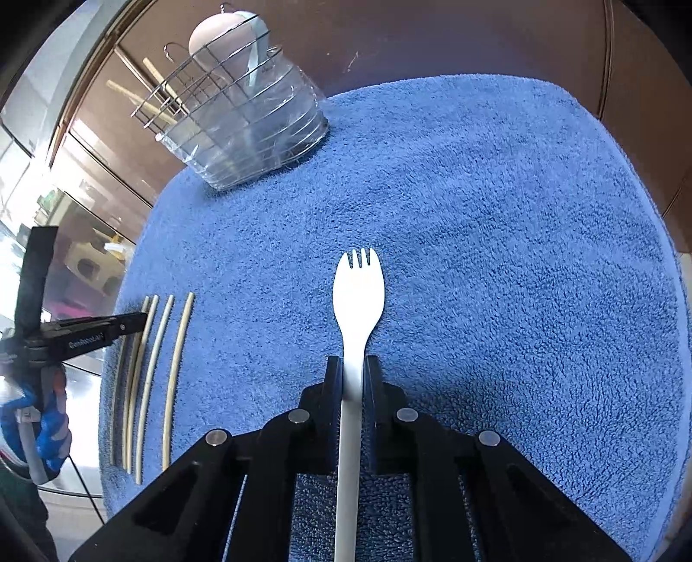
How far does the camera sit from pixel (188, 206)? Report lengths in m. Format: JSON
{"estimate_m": 0.265}
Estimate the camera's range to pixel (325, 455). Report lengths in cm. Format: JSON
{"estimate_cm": 6.4}
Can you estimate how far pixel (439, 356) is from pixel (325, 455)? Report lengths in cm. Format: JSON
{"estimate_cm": 7.1}
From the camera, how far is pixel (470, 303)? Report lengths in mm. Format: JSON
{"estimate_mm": 118}
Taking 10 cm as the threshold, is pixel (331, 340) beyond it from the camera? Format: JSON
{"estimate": true}
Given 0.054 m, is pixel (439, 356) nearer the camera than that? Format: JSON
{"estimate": false}
